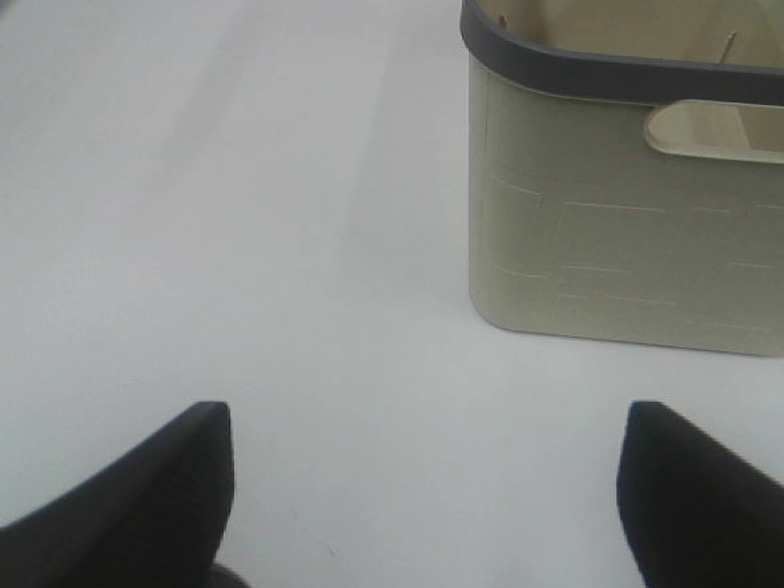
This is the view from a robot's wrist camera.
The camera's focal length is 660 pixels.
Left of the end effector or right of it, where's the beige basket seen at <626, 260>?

right

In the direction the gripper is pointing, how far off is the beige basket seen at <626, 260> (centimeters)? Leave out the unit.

21.6

